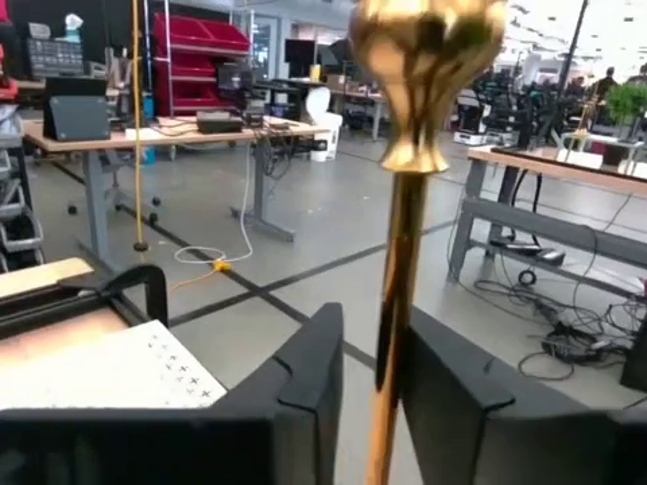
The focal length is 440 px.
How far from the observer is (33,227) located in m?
1.95

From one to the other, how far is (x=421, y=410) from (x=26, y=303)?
0.65 meters

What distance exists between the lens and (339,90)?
5384 millimetres

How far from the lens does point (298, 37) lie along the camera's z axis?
203.73 inches

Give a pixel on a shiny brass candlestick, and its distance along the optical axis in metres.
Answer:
[409,202], 0.078 metres

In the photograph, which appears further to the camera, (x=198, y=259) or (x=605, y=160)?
(x=198, y=259)

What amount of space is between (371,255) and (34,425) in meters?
2.92

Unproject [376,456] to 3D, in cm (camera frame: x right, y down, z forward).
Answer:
(1.2, 4.8, 9.8)

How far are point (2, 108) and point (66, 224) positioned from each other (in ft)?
4.44

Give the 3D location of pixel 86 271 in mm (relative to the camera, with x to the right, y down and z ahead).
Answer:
(-386, 47, 707)

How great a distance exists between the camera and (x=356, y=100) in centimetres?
571.6

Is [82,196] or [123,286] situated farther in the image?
[82,196]

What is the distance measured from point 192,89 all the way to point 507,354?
3.77 metres

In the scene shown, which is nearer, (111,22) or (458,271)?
(458,271)

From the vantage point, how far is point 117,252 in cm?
262.3

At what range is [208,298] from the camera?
2252mm

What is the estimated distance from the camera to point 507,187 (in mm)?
2650

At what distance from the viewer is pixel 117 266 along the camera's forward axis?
2458 millimetres
